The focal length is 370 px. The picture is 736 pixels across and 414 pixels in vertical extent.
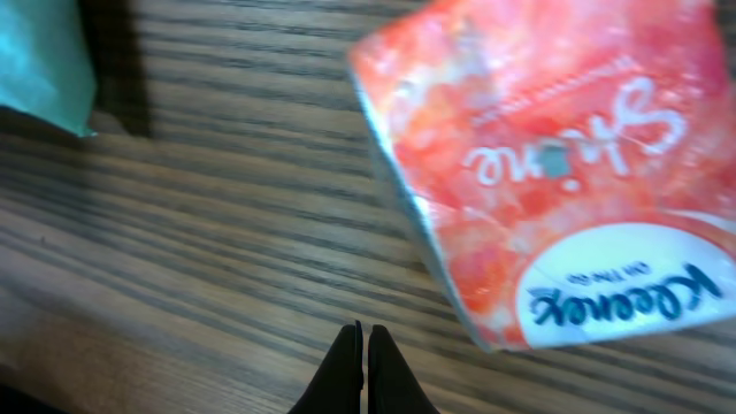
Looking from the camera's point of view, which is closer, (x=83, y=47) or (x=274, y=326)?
(x=83, y=47)

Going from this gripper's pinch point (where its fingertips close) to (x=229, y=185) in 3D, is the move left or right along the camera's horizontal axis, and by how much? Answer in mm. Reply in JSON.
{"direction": "left", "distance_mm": 44}

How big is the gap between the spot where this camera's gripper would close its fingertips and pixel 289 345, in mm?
56

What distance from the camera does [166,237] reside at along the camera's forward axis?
140 millimetres

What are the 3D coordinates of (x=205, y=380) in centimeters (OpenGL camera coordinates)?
(-7.1, -7.8, -16.5)

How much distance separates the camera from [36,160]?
149 mm

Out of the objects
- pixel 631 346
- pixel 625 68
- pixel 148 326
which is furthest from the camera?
pixel 148 326

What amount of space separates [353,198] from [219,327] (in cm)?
8.5

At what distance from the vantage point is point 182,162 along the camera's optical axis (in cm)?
12.5

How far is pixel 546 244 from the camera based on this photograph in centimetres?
6.8

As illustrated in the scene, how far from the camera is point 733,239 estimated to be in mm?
58

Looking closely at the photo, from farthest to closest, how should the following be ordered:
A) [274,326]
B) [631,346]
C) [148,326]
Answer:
1. [148,326]
2. [274,326]
3. [631,346]

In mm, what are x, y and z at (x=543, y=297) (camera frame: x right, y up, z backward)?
(34, -17, -71)

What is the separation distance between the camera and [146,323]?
16.5 centimetres

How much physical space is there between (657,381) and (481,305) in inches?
2.58

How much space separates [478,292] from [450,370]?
57mm

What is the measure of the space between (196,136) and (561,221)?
0.351 ft

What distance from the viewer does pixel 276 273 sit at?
12.9 centimetres

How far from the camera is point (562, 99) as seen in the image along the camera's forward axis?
0.204ft

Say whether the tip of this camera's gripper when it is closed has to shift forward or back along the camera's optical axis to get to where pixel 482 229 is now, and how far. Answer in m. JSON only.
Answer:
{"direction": "back", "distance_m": 0.024}

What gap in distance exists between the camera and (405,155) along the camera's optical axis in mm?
72

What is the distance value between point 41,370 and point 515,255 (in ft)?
0.895

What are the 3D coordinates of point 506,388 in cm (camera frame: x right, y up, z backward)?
(4.4, -5.7, -11.5)

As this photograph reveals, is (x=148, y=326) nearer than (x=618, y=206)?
No

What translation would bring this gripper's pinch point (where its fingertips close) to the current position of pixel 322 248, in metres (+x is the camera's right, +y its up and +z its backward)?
(-0.013, 0.021, -0.024)

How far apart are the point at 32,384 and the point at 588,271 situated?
1.001ft
